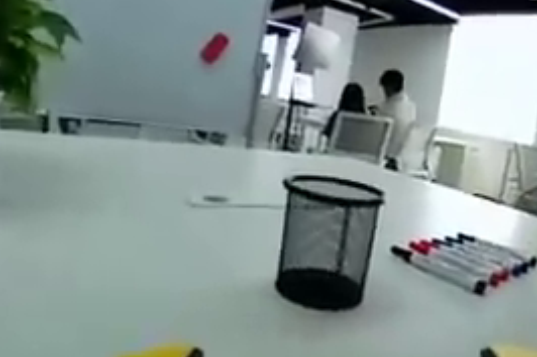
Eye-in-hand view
What's the pen holder at (326, 243)'s width? Roughly is fine.
Somewhere near 76 mm.
What is the distance between the camera and the pen holder at (326, 243)? Roughly is fine.
Depth: 338 mm.
